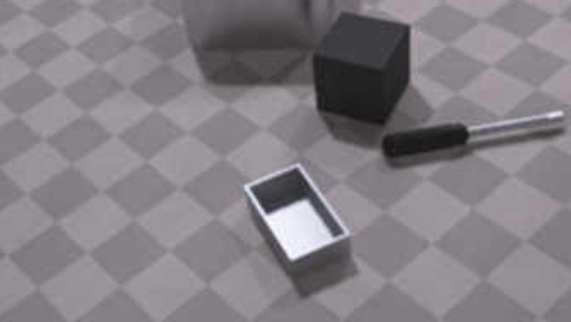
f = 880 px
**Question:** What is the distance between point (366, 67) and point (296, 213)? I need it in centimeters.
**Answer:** ~10.3 centimeters

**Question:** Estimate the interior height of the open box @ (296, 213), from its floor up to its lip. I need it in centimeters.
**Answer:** ~1.8 centimeters

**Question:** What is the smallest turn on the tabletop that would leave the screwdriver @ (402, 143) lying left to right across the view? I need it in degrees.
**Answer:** ~8 degrees

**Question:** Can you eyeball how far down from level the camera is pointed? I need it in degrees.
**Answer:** ~45 degrees

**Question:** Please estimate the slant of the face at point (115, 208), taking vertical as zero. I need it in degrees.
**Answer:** ~90 degrees

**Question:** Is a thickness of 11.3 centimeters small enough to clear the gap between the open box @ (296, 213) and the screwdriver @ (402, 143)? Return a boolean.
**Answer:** false

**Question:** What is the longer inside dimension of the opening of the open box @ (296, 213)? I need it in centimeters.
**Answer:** ~6.3 centimeters

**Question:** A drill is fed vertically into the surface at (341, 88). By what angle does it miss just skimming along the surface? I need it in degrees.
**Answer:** ~0 degrees

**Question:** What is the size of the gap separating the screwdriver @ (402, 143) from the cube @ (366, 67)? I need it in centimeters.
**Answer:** ~1.8 centimeters

